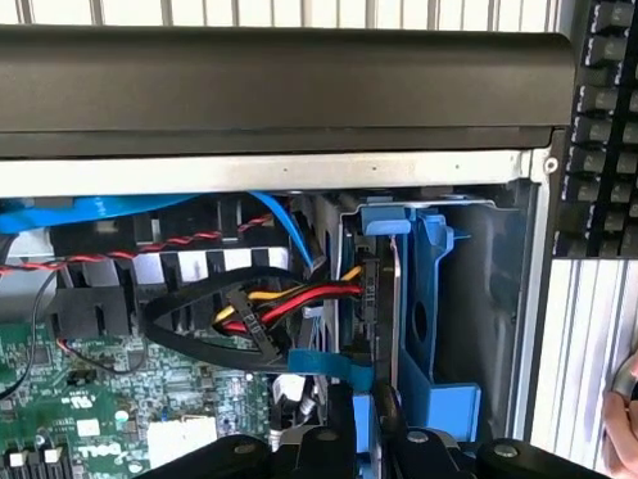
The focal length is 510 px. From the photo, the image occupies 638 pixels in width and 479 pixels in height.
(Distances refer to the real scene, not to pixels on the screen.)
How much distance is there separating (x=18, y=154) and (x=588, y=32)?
1.039 feet

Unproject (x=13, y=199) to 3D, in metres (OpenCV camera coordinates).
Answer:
(-0.105, -0.014, 0.173)

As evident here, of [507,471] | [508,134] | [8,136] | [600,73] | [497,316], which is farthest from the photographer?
[600,73]

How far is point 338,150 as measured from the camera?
0.525ft

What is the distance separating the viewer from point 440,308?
25.9cm

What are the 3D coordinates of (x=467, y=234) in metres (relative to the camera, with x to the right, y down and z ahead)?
(0.066, -0.002, 0.224)

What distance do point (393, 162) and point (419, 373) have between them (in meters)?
0.096

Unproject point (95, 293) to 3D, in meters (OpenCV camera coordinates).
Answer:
(-0.103, 0.025, 0.231)

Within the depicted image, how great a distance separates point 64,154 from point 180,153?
0.033m

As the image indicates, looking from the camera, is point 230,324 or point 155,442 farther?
point 155,442

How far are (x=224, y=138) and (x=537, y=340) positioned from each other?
0.132 metres

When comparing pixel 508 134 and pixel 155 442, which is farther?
pixel 155 442

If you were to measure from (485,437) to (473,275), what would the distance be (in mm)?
71

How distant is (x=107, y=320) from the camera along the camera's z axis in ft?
0.772

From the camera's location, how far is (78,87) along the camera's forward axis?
0.144 m

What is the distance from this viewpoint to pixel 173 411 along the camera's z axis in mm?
330

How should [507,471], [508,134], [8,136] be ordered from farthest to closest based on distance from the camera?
[508,134] > [8,136] > [507,471]

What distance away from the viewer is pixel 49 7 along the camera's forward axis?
292 millimetres

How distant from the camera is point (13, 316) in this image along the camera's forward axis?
1.020 ft

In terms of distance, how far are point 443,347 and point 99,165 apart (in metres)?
0.188

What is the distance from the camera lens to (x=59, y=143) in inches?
5.79

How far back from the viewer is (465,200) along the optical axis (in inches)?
7.17

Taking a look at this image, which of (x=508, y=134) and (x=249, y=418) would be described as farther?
(x=249, y=418)
